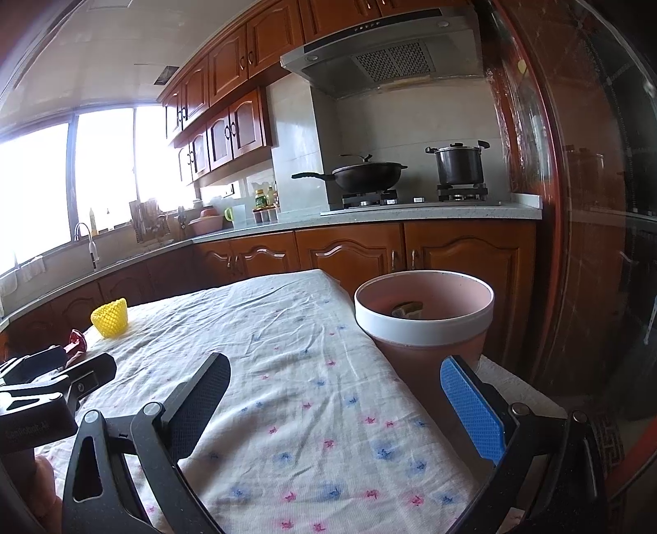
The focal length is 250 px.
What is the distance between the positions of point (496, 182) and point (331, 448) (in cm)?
129.3

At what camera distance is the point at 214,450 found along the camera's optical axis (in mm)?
151

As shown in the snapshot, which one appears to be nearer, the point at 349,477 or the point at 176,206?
the point at 349,477

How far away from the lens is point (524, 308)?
0.67 metres

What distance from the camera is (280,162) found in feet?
4.08

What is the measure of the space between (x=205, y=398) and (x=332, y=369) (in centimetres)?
16.8

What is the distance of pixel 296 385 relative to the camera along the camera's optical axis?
0.22 meters

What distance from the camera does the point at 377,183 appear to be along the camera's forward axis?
3.242ft

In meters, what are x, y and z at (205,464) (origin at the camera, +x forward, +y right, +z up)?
(0.137, -0.095, -0.132)

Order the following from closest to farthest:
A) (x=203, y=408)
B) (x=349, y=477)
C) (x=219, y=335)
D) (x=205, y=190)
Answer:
1. (x=203, y=408)
2. (x=349, y=477)
3. (x=219, y=335)
4. (x=205, y=190)

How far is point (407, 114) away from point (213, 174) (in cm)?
141.5

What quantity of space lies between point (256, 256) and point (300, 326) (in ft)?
2.87

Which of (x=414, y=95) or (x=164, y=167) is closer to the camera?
(x=414, y=95)

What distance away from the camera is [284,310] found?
412 millimetres

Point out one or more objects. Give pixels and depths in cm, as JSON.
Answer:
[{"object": "bin", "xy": [425, 324], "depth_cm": 25.0}]

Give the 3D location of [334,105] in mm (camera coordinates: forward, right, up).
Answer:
(1158, -1, 988)

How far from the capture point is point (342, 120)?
120.3cm

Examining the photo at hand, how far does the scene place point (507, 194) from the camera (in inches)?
38.30
